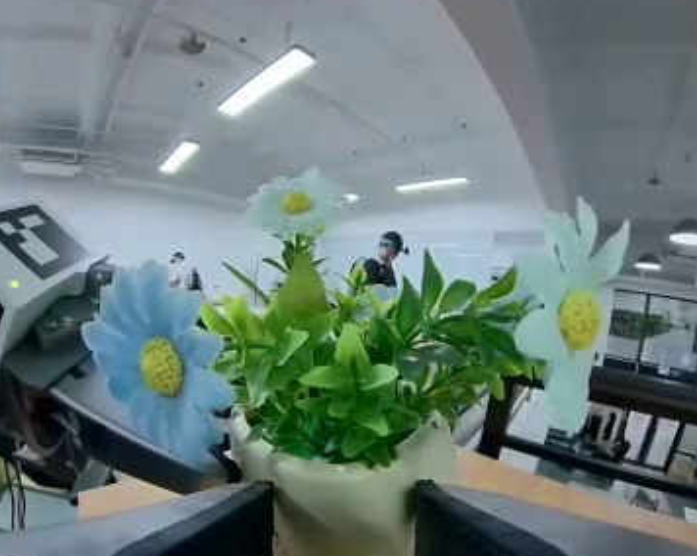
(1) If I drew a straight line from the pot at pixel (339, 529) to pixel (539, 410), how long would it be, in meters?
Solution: 3.30 m
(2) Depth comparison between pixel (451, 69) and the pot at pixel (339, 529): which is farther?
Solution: pixel (451, 69)
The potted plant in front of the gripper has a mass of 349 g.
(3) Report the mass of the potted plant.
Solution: The potted plant has a mass of 349 g.
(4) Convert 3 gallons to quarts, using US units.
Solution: Three US gallons is 12 quarts.
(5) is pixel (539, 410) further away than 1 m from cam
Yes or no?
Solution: yes
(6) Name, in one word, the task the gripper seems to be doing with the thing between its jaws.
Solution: Grasping
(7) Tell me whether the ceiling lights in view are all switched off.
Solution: No, several of the ceiling lights are glowing.
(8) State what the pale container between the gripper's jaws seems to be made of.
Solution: Glazed ceramic, by the look of it
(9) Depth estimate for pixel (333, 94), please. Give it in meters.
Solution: 3.77 m
